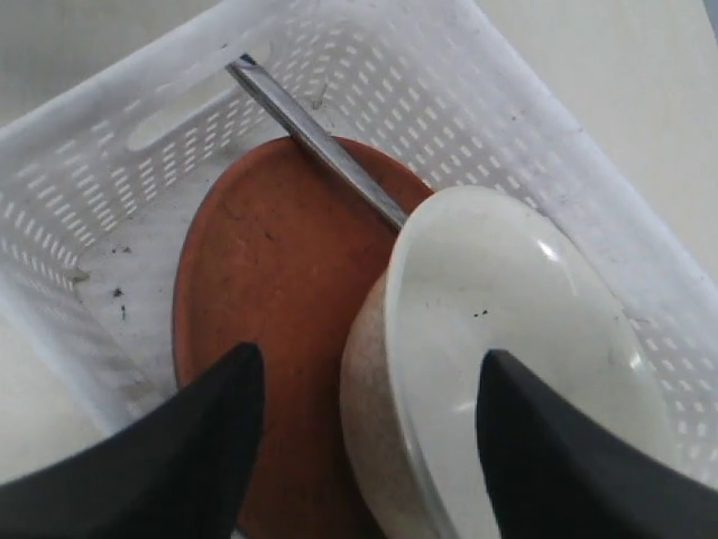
Of the spot at pixel (525, 261) and the spot at pixel (274, 329), the camera is closer to the spot at pixel (274, 329).
Given the spot at pixel (282, 119) and the spot at pixel (235, 464), the farther one from the lens is the spot at pixel (282, 119).
Between the spot at pixel (490, 119) and the spot at pixel (412, 140), the one that comes first in depth is the spot at pixel (490, 119).
Going straight from the spot at pixel (490, 119) to the spot at pixel (578, 199) covers 39 mm.
The camera depth at the spot at pixel (578, 199) is 184 mm.
The 3D distance between the spot at pixel (525, 261) and the spot at pixel (235, 464) comes to 127 mm.
